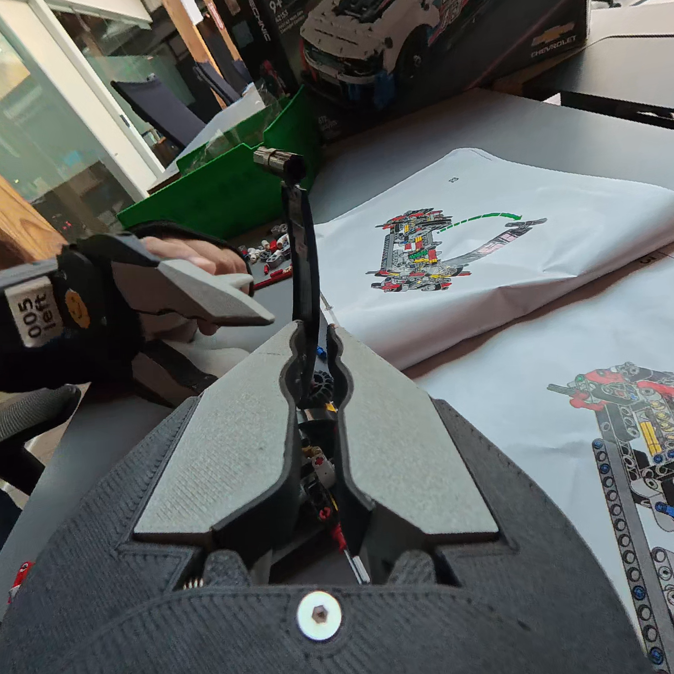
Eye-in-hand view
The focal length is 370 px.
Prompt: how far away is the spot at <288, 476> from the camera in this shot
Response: 72 mm.

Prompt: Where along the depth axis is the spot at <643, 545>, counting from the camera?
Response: 124 mm.

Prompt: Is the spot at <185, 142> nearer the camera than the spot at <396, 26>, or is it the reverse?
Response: The spot at <396, 26>.

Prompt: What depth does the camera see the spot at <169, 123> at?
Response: 1308 mm.

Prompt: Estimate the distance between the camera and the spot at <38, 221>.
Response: 892 mm.

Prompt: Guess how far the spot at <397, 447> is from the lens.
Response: 81 mm.

